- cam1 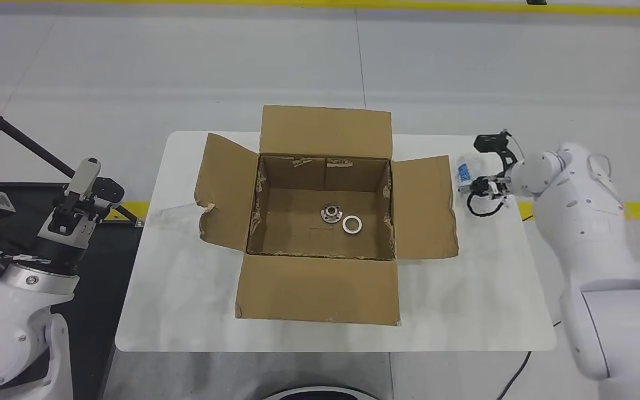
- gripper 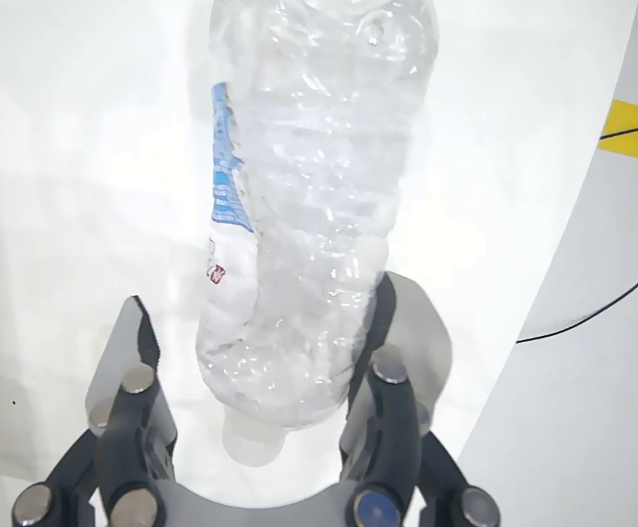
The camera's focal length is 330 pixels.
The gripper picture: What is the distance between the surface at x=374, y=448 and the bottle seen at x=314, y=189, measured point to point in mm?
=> approx. 60 mm
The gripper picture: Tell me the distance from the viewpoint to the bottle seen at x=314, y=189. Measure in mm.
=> approx. 85 mm
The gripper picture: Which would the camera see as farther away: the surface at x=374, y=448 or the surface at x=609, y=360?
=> the surface at x=609, y=360
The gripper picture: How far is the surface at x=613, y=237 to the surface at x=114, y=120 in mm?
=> approx. 964 mm
